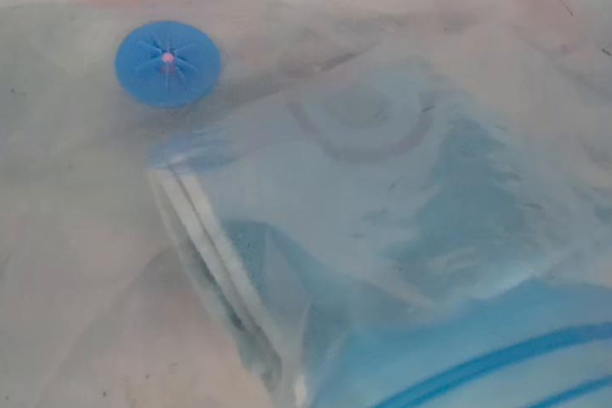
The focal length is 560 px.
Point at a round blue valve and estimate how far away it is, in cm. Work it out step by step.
Pixel: (167, 59)
Endpoints: (114, 64), (221, 64)
Apparent size = 221 - 114 = 107 px
Actual size ≈ 5.5 cm
Depth = focal length · actual size / apparent size = 560 · 5.5 / 107 = 28.8 cm
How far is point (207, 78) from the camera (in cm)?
30.0
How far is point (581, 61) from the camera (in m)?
0.334
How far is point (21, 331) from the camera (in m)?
0.251
